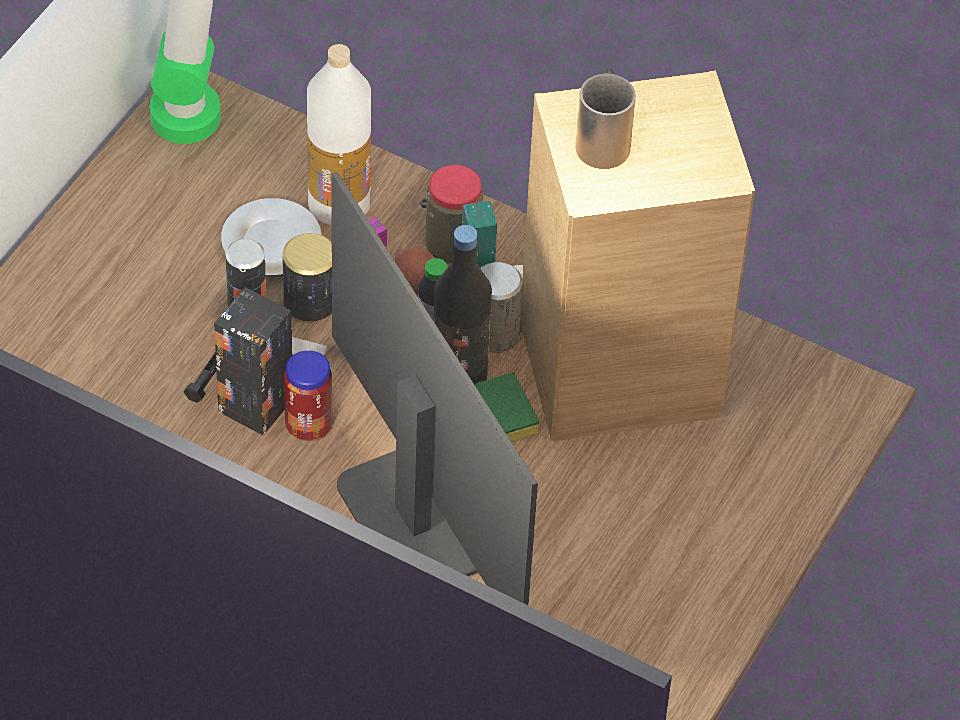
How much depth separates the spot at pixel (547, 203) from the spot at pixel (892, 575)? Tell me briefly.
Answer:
Around 0.90 m deeper.
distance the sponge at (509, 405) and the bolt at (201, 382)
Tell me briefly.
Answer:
It comes to 0.42 m.
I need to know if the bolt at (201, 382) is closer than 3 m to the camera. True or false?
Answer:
false
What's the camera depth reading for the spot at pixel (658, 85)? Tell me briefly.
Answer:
The depth is 4.34 m.
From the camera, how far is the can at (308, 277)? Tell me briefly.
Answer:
Depth: 4.60 m.
